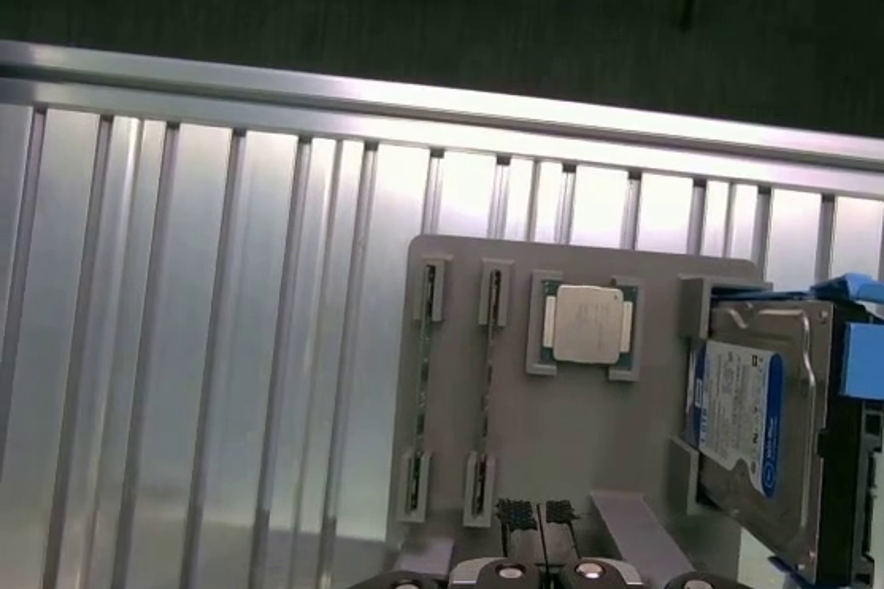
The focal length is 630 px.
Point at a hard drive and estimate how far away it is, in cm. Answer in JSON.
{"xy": [784, 434], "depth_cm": 24.3}
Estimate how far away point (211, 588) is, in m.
0.36
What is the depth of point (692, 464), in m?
0.33
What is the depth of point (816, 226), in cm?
37.9
